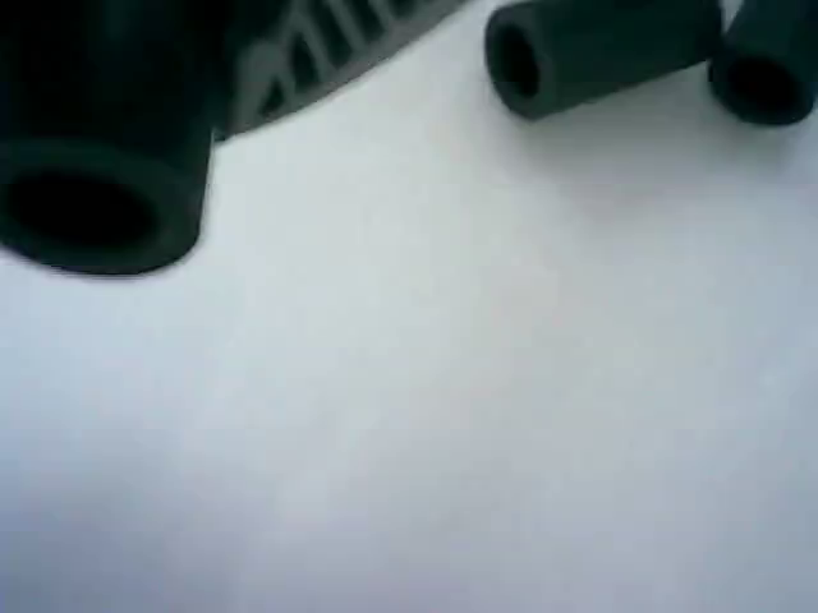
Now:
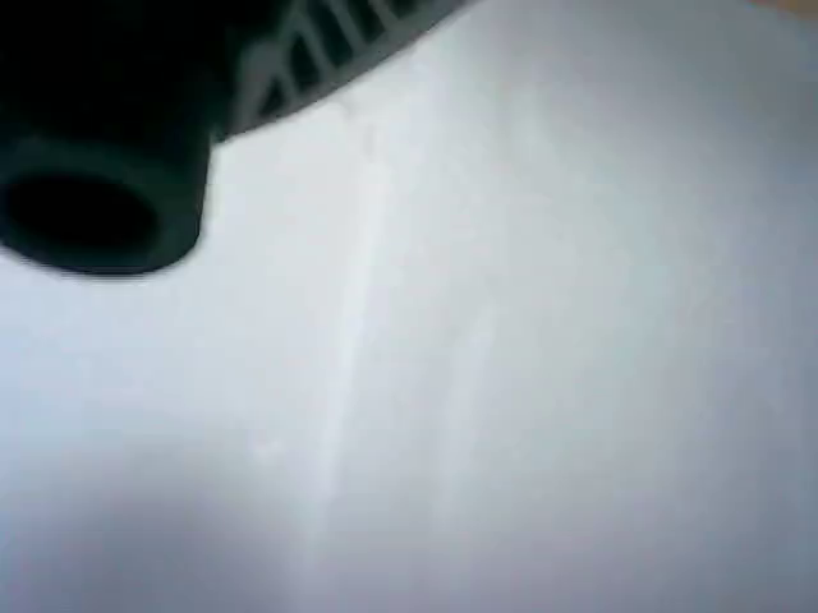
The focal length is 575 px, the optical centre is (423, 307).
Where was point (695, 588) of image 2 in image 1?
out of view
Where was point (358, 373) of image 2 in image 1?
out of view
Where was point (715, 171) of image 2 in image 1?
out of view
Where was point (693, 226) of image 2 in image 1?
out of view
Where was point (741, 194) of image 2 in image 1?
out of view
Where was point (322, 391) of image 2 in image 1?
out of view
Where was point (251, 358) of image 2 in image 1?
out of view
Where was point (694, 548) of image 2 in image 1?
out of view
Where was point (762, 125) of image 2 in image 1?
out of view
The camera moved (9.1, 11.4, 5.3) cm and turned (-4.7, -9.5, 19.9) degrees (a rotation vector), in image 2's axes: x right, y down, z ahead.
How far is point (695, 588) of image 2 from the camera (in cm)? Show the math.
Match in image 1: out of view, so can't triangulate
Depth by eye ≈ 23.8 cm
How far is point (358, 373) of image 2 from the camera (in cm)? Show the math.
Match in image 1: out of view, so can't triangulate
Depth by eye ≈ 20.2 cm
